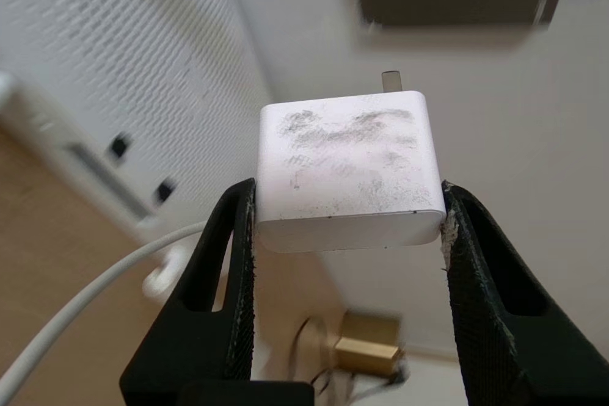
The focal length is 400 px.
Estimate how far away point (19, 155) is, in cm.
15.8
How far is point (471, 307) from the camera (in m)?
0.097
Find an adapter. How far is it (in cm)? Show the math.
Position in the image: (347, 170)
Edges: (256, 181), (437, 165)
Size in pixels = sqrt((437 - 256)**2 + (181 - 165)**2) = 182 px
True size ~ 5.6 cm
Distance = focal length * true size / size in pixels = 400 * 5.6 / 182 = 12.3 cm
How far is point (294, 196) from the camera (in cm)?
12.1
